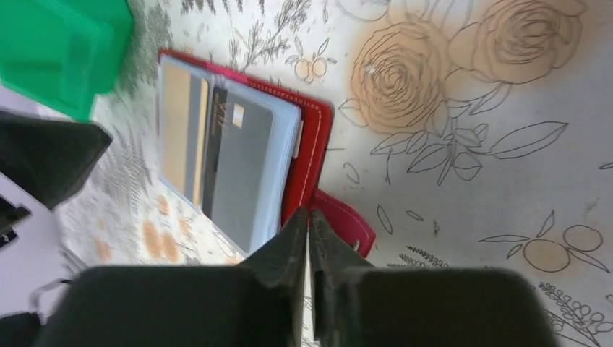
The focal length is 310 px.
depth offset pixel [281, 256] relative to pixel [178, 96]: -12 cm
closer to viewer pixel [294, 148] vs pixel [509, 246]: Pixel [509, 246]
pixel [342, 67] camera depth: 13 cm
